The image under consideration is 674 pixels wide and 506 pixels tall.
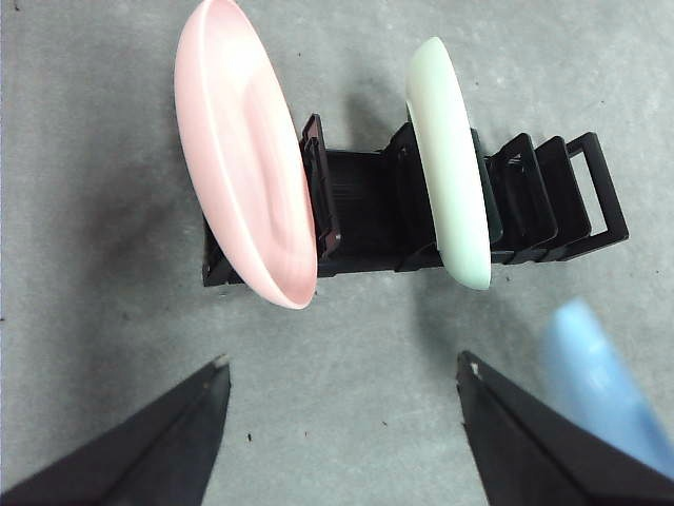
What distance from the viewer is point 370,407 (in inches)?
15.28

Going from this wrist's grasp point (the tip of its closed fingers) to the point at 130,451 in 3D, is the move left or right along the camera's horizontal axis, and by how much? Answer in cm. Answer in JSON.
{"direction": "left", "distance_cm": 3.7}

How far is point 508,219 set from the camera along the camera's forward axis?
0.465 metres

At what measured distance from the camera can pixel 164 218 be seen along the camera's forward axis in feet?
1.215

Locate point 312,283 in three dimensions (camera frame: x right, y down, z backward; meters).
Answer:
(-0.023, 0.020, -0.330)

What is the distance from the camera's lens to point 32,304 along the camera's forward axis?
31.7 centimetres

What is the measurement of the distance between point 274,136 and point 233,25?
83mm

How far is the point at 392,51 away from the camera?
0.528 metres

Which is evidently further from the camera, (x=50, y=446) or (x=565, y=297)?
(x=565, y=297)

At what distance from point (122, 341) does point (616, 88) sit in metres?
0.712

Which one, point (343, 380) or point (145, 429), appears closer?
point (145, 429)

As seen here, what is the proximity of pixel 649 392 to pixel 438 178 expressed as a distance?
1.305ft

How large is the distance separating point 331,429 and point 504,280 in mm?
237

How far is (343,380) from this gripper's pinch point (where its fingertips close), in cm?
27.3

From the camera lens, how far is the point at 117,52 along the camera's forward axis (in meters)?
0.397

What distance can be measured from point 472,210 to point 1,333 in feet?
1.012

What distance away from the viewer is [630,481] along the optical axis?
6.9 cm

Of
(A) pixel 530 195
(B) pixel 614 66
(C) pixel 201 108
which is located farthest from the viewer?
(B) pixel 614 66

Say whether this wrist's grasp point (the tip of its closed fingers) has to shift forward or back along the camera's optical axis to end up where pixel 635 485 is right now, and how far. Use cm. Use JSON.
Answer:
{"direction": "back", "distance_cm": 5.5}

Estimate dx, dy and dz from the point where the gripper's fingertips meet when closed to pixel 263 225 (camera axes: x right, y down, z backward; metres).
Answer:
(-0.058, -0.050, -0.210)

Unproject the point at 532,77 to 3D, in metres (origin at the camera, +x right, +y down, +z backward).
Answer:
(0.239, -0.225, -0.614)

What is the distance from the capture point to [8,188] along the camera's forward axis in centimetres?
33.3

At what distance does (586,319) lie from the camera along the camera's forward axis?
519 mm

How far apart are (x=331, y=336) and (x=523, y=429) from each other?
315 millimetres

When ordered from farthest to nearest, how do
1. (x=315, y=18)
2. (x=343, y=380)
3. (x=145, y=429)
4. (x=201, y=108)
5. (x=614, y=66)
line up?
(x=614, y=66) → (x=315, y=18) → (x=343, y=380) → (x=201, y=108) → (x=145, y=429)

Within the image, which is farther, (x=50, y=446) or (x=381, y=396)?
(x=381, y=396)

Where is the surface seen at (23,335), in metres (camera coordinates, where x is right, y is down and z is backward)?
(-0.207, 0.053, -0.309)
